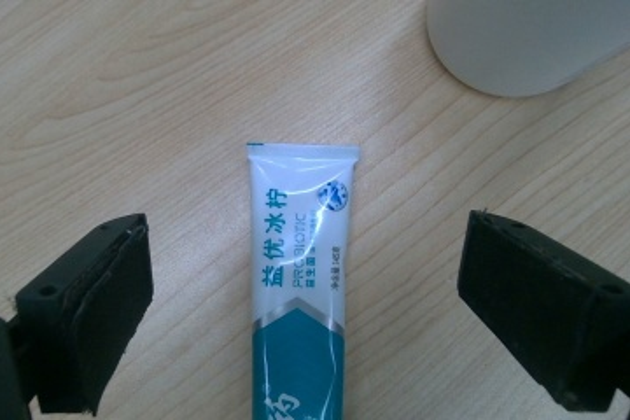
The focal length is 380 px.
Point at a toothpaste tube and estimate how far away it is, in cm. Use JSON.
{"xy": [300, 174], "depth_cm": 15.3}
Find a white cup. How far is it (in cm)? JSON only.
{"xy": [515, 46], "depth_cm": 12.7}
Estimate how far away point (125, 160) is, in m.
0.173
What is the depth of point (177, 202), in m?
0.169
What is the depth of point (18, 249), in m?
0.173
